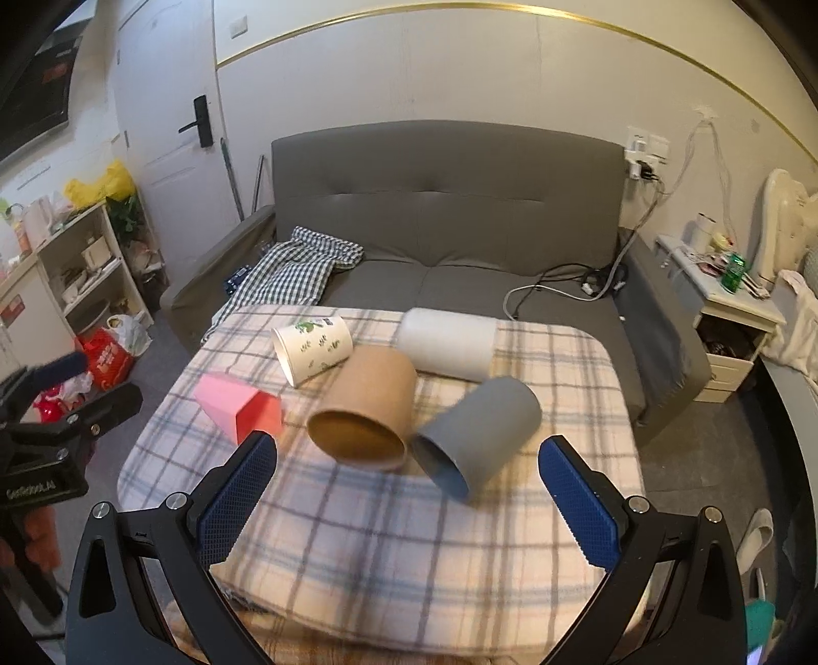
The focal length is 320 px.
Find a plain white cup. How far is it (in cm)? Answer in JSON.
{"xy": [448, 343], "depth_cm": 31.4}
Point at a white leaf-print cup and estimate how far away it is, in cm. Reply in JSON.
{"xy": [313, 348], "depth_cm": 32.9}
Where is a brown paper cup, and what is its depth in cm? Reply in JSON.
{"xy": [368, 409], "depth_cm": 22.8}
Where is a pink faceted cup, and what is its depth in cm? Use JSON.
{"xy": [238, 402], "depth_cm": 26.0}
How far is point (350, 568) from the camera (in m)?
0.20
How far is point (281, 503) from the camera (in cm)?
24.5
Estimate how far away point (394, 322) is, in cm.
43.3
